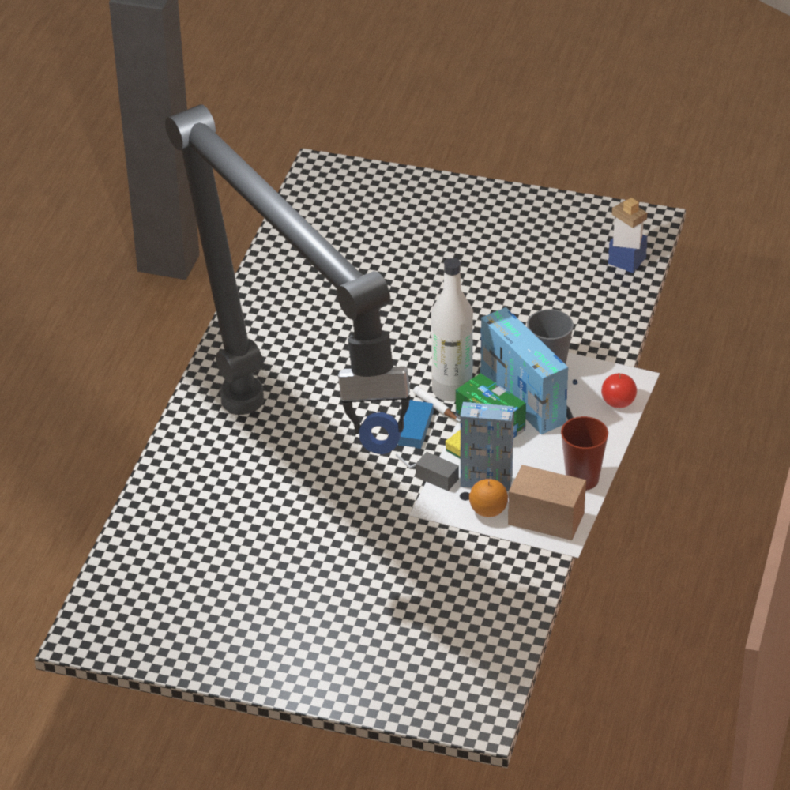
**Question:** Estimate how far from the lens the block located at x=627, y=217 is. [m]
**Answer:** 4.94

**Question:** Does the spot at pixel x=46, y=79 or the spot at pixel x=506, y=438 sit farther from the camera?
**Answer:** spot at pixel x=46, y=79

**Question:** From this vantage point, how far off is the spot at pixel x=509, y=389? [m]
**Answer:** 4.71

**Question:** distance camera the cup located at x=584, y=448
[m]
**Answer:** 4.47

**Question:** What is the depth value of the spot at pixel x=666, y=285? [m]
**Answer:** 6.21

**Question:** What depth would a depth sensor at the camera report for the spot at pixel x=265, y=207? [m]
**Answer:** 4.30

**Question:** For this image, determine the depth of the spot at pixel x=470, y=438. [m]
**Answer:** 4.48

